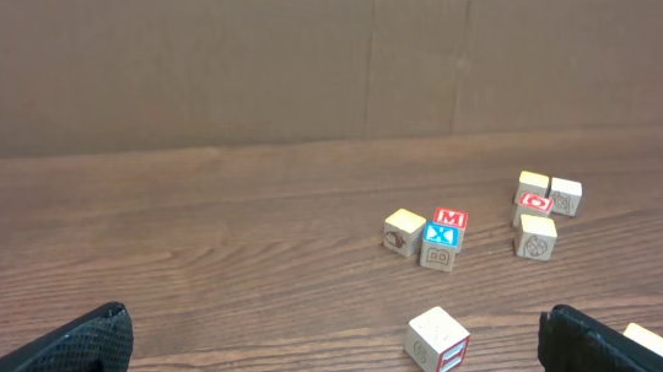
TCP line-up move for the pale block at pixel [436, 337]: 0.070 m to the right; 0.138 m down
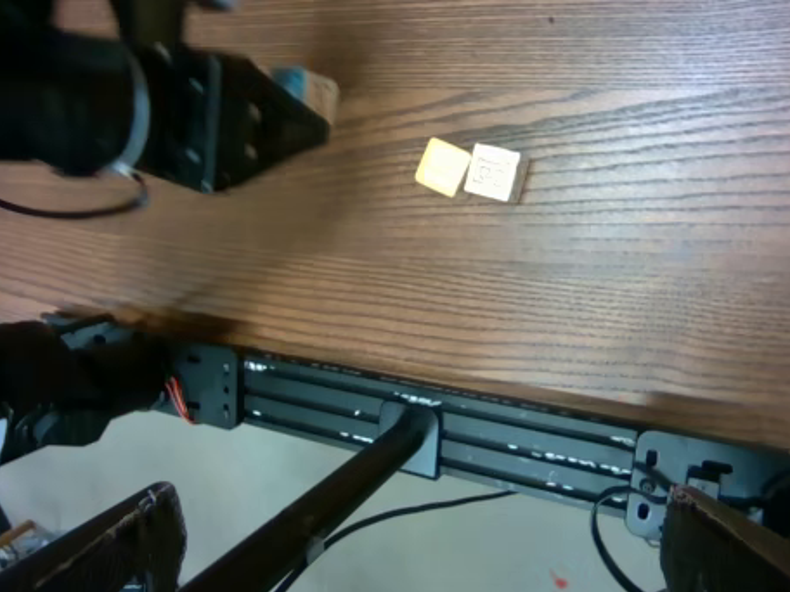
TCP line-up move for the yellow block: 0.015 m to the right; 0.008 m up
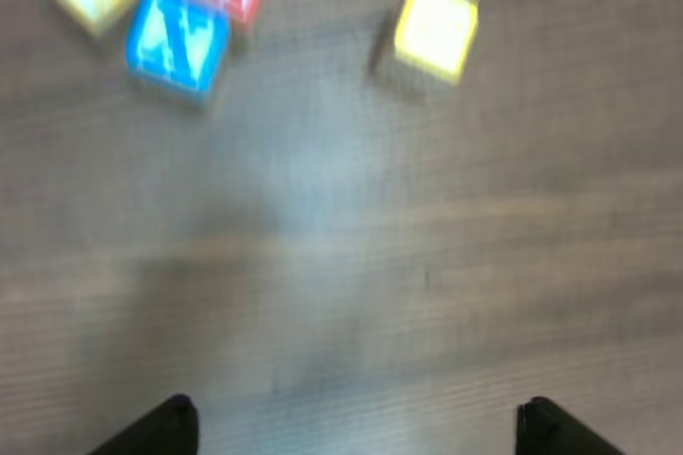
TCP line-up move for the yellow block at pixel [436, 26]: 0.033 m to the right; 0.074 m up
